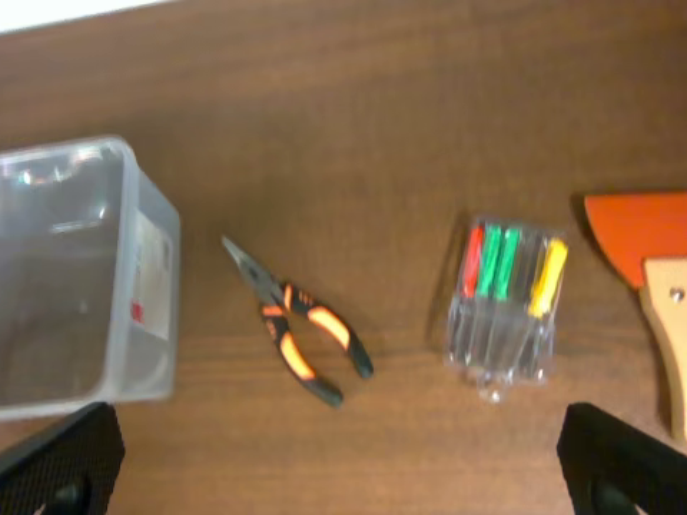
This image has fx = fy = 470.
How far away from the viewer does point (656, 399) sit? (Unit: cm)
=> 31.5 centimetres
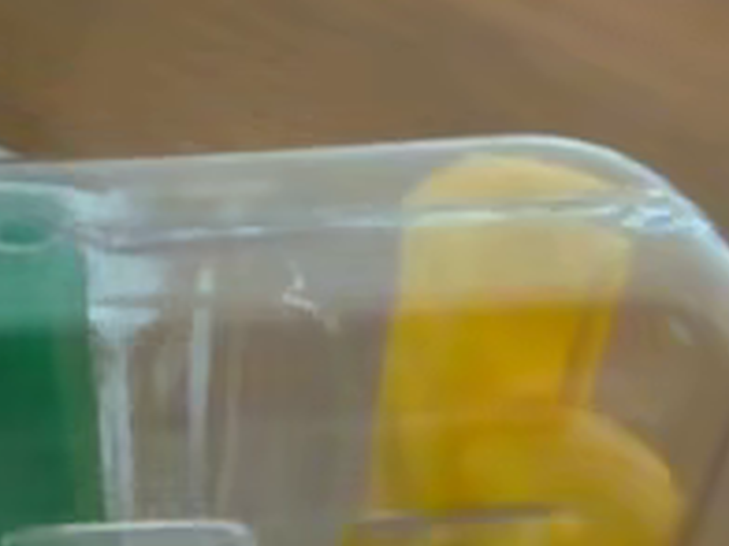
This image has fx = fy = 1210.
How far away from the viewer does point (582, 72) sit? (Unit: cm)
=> 37.4 centimetres
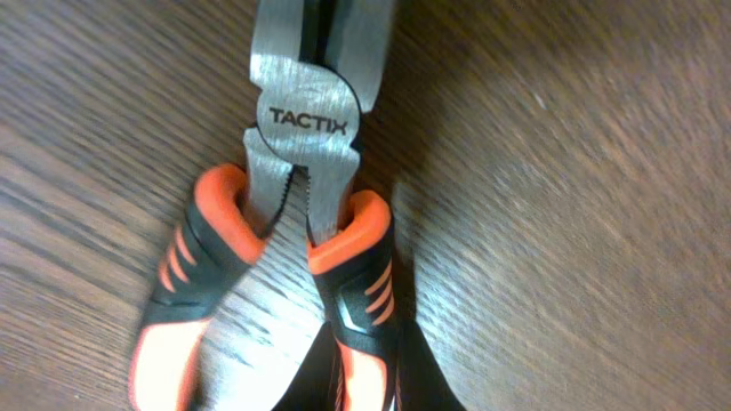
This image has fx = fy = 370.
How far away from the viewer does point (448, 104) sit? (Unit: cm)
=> 7.2 centimetres
